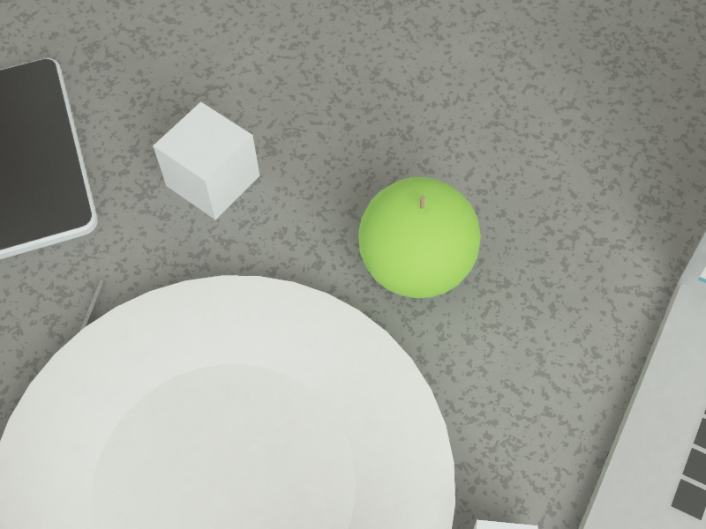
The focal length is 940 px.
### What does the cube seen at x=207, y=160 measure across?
Approx. 5.8 centimeters

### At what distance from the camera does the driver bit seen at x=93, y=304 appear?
Approx. 56.0 centimeters

